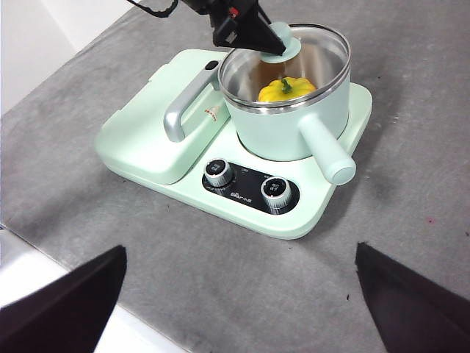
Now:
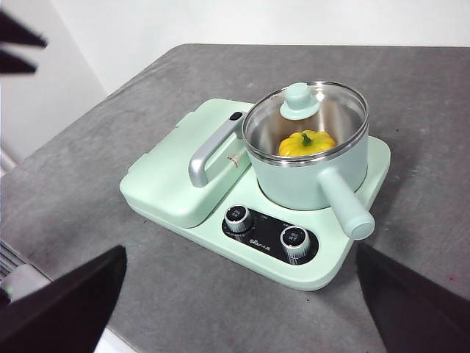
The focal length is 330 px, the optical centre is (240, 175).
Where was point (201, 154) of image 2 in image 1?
[177, 107]
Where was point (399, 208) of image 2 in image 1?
[380, 155]
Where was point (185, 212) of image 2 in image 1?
[163, 168]
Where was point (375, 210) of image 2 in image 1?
[356, 158]
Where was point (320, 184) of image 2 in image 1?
[301, 132]
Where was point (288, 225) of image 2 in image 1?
[269, 176]
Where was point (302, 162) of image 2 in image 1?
[282, 108]
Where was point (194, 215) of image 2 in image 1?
[172, 171]
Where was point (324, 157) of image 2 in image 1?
[304, 101]
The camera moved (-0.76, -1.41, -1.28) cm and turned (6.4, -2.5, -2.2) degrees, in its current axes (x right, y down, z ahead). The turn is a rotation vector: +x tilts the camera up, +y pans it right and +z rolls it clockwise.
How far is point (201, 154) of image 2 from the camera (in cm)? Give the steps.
Match in image 1: (177, 107)
Lens distortion: small
Without the rotation = (177, 107) rotated by (-6.4, 2.5, 2.2) degrees = (195, 143)
Disparity in y = 143 - 154 = -11 px
Pixels from centre = 143 - 175 = -32 px
Depth = (focal length * move down - pixels from centre * move ahead) / disparity = (330 * (-1.41) - (-32) * (-1.28)) / (-11) = (-465.3 - 40.96) / (-11) = -506.26 / (-11) = 46.0 cm
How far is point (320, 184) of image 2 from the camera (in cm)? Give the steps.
Match in image 1: (301, 132)
Lens distortion: small
Without the rotation = (301, 132) rotated by (-6.4, 2.5, 2.2) degrees = (316, 172)
Disparity in y = 172 - 184 = -12 px
Pixels from centre = 172 - 175 = -3 px
Depth = (focal length * move down - pixels from centre * move ahead) / disparity = (330 * (-1.41) - (-3) * (-1.28)) / (-12) = (-465.3 - 3.84) / (-12) = -469.14 / (-12) = 39.1 cm
